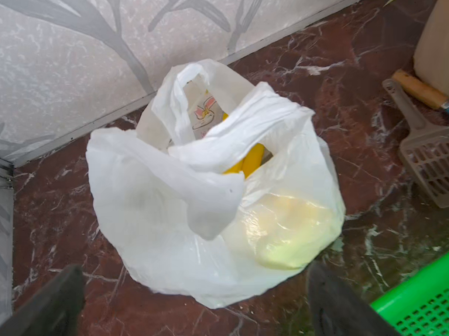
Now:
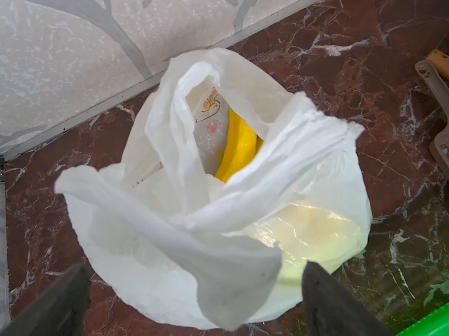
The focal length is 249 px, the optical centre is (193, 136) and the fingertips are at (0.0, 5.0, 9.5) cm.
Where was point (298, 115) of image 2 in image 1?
[258, 93]
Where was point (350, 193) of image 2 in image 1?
[318, 179]
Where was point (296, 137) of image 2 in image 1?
[256, 107]
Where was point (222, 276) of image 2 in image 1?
[206, 200]
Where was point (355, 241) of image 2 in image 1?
[328, 227]
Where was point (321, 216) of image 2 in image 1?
[298, 205]
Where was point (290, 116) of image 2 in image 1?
[253, 94]
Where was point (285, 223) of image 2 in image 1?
[268, 210]
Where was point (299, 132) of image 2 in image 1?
[258, 103]
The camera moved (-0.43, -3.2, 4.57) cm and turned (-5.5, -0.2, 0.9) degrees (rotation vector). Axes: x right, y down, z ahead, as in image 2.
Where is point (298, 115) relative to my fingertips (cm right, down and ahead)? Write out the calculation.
In image 1: (258, 93)
Lens distortion: small
Corrected for the turn = (258, 93) rotated by (5.5, 0.2, -0.9) degrees = (259, 67)
Disparity in y = 67 - 115 = -48 px
Pixels from centre = 67 - 136 = -69 px
Depth = (focal length * move down - pixels from centre * move ahead) / disparity = (249 * (-3.2) - (-69) * 4.57) / (-48) = (-796.8 - (-315.33)) / (-48) = -481.47 / (-48) = 10.0 cm
Right of the camera = (x - centre x) * depth / focal length = (298 - 193) * 10.0 / 249 = 4.2 cm
Down from the camera = (y - centre y) * depth / focal length = (115 - 136) * 10.0 / 249 = -0.8 cm
From the fingertips = (right, down, depth) - fingertips = (4.2, -0.8, 10.0) - (0.0, 5.0, 9.5) = (4.2, -5.8, 0.5) cm
Between the fingers? no
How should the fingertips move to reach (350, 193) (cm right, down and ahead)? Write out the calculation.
In image 1: (318, 179)
Lens distortion: small
Corrected for the turn = (318, 179) rotated by (5.5, 0.2, -0.9) degrees = (318, 153)
Disparity in y = 153 - 193 = -40 px
Pixels from centre = 153 - 136 = 17 px
Depth = (focal length * move down - pixels from centre * move ahead) / disparity = (249 * (-3.2) - 17 * 4.57) / (-40) = (-796.8 - 77.69) / (-40) = -874.49 / (-40) = 21.9 cm
Right of the camera ≈ 13.8 cm
Down from the camera ≈ 4.8 cm
From the fingertips = (right, down, depth) - fingertips = (13.8, 4.8, 21.9) - (0.0, 5.0, 9.5) = (13.8, -0.2, 12.4) cm
Between the fingers? no
